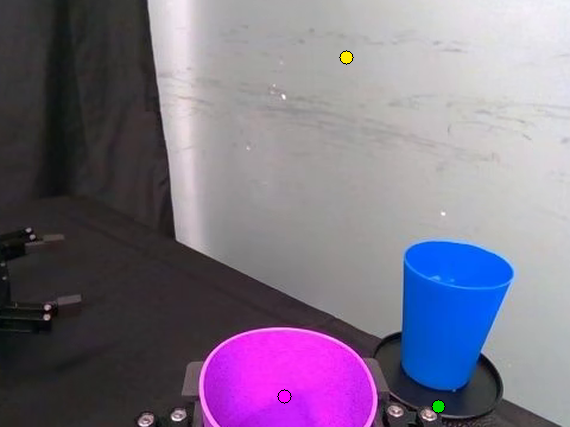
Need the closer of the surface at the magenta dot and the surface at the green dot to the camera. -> I'd say the surface at the magenta dot.
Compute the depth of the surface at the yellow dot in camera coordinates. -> I'd estimate 768 mm.
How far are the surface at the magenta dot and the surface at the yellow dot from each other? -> Straight line: 689 mm.
